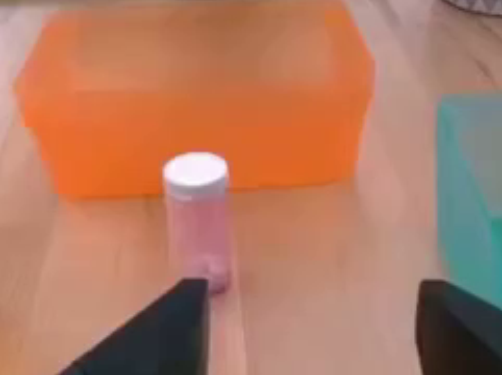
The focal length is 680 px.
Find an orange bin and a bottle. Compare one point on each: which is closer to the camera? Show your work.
Orange bin: at (163, 96), depth ≈ 33.2 cm
Bottle: at (196, 173), depth ≈ 27.8 cm
Comparison: 27.8 < 33.2
Closer: bottle
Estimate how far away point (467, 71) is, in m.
0.492
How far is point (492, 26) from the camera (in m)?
0.562
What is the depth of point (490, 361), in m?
0.080
